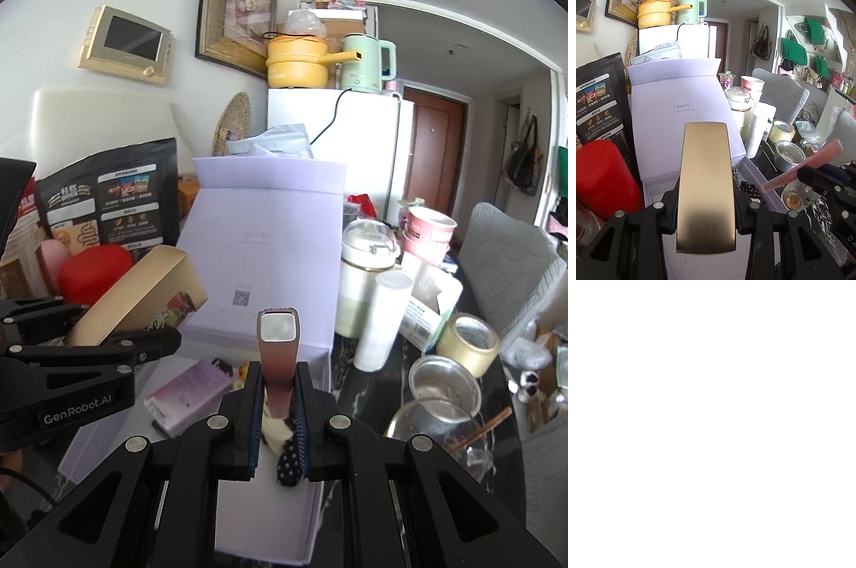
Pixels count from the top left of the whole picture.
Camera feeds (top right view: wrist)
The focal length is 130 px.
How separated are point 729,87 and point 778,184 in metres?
0.265

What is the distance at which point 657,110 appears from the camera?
9.73 inches

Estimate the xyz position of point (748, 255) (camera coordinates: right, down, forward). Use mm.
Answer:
(62, 199, 160)

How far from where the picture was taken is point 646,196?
19.3 cm

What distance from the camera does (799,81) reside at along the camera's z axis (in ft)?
5.694

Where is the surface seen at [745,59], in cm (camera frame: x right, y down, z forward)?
(70.4, -182.8, 255.3)

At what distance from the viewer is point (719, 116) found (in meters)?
0.287

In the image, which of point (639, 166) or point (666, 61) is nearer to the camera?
point (639, 166)

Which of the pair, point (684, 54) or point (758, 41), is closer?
point (684, 54)

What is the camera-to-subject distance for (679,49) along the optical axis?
365 mm

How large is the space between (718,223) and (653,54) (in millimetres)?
485

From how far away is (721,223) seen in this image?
67 mm

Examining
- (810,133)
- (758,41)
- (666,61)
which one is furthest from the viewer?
(758,41)

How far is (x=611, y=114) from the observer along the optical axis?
174mm

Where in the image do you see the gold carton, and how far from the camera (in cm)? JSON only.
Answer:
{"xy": [706, 189], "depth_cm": 7.9}

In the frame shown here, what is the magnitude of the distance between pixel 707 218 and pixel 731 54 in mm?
3592

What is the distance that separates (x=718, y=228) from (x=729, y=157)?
0.049 m

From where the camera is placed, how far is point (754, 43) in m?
1.768
